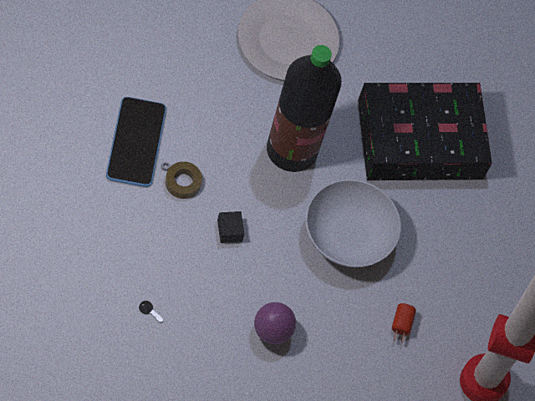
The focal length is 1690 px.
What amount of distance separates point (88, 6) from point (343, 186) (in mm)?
552

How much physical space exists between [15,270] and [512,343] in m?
0.790

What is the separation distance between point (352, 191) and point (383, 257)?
136 millimetres

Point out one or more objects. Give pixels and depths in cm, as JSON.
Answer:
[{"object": "plate", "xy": [285, 33], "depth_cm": 293.5}, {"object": "charger", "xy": [403, 319], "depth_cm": 270.3}]

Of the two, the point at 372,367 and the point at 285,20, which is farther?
the point at 285,20

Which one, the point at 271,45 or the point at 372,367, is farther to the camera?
the point at 271,45

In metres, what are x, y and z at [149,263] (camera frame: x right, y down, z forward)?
(-0.190, 0.101, 2.713)

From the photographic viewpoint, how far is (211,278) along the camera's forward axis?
2716 millimetres

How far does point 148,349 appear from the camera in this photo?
8.688ft

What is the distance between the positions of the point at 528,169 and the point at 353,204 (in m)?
0.323

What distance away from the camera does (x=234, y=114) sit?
2.855m

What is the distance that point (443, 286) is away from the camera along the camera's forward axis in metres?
2.764

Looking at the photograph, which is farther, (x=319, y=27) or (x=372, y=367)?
(x=319, y=27)

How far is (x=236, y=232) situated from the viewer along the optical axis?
2.726 meters

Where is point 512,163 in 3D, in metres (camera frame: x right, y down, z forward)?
(0.418, -0.064, 2.885)

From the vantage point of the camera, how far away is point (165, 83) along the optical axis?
2.864 meters

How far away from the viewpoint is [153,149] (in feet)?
9.172

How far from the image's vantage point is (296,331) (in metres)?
2.695
